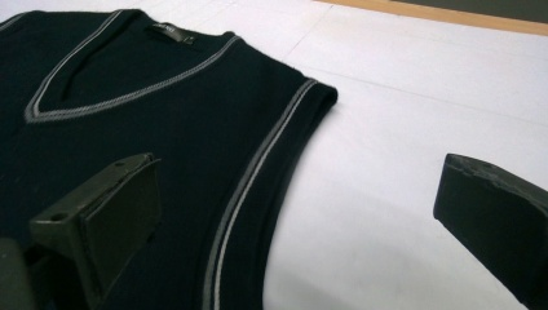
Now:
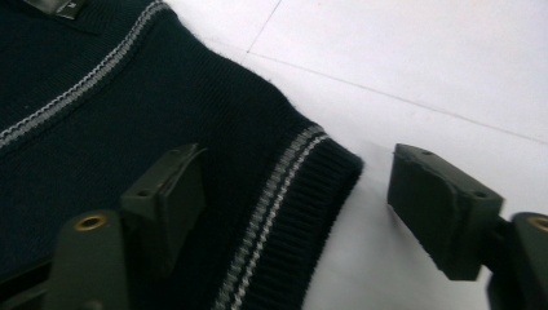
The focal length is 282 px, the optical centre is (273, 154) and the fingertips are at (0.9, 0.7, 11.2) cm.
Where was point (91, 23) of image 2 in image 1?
[200, 46]
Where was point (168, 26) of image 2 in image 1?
[242, 45]
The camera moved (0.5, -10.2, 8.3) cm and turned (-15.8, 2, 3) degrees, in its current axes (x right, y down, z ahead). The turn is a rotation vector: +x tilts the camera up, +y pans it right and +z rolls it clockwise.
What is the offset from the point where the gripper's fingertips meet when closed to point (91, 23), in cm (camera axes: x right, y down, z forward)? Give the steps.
Same point in image 1: (200, 46)
Lens distortion: small
With the camera's turn undone = (200, 46) rotated by (15.8, -2, -3) degrees = (168, -53)
Parallax in x = 168 − 91 = 77 px
Pixels from centre = 168 − 273 = -105 px
Depth = (focal length × move right − pixels from centre × move ahead) ÷ parallax = (282 × 0.5 − (-105) × 8.3) ÷ 77 = (141 − (-871.5)) ÷ 77 = 1012.5 ÷ 77 = 13.1 cm
Right of the camera ≈ -8.6 cm
Down from the camera ≈ -6.2 cm
Offset = (right, down, depth) − fingertips = (-8.6, -6.2, 13.1) − (0.9, 0.7, 11.2) = (-9.5, -6.9, 1.9) cm
Is that point where the fingertips would close? no
